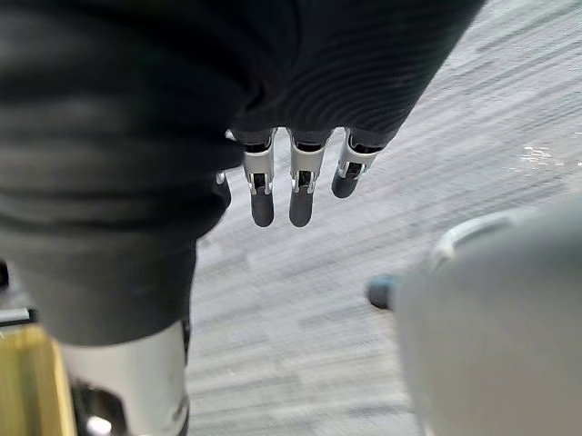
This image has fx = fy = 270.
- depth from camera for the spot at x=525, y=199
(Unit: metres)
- Looks like 0.452 metres.
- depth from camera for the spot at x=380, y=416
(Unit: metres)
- Looks like 0.508 metres.
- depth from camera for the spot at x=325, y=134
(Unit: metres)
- Looks like 0.096 metres.
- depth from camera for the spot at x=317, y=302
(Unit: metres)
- Looks like 0.587 metres.
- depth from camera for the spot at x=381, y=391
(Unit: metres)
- Looks like 0.513 metres.
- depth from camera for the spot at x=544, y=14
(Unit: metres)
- Looks like 0.467 metres.
